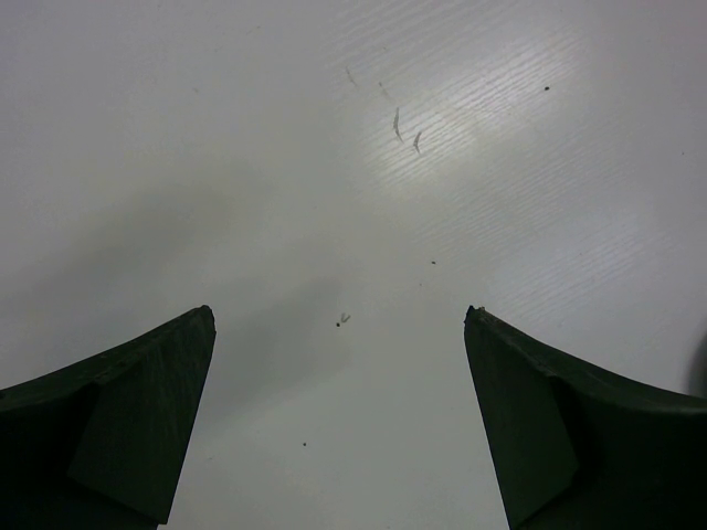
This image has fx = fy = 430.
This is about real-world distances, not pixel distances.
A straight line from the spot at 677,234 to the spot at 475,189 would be one hundred fifty-four millimetres long.
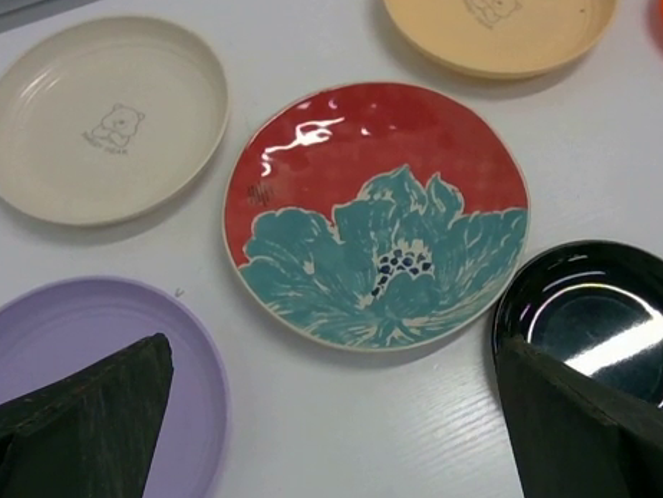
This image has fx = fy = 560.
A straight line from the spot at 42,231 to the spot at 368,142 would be two hundred fifty-seven millimetres long.
